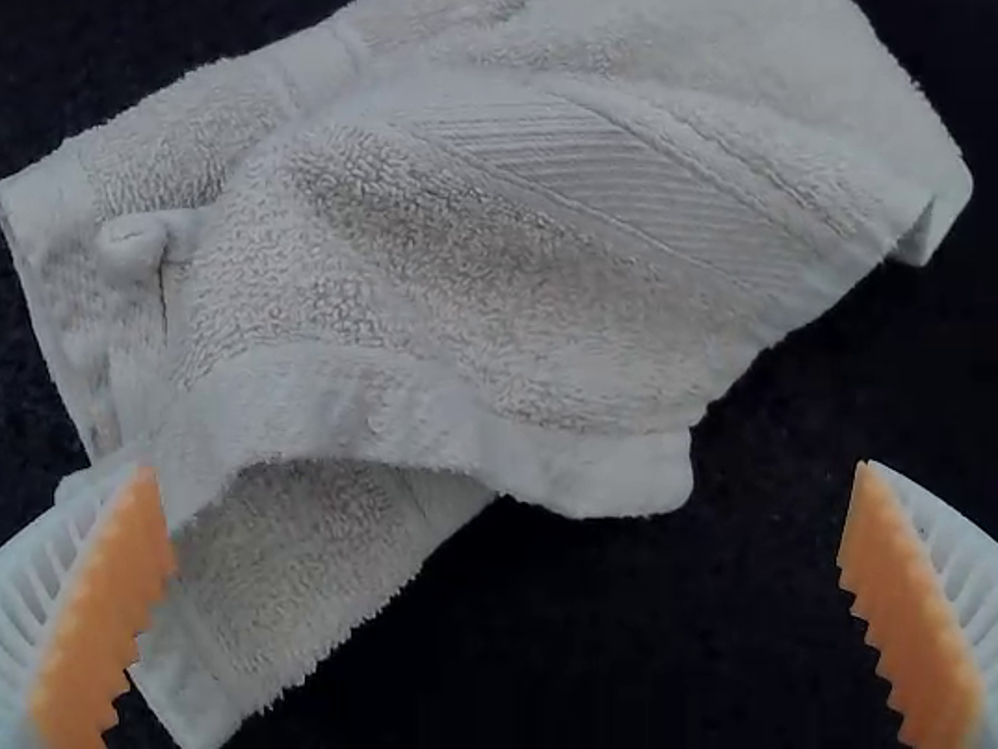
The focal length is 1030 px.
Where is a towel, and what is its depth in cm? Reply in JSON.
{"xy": [484, 248], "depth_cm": 17.9}
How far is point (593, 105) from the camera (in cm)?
17.3
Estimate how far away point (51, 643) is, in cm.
8.6
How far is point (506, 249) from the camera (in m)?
0.18
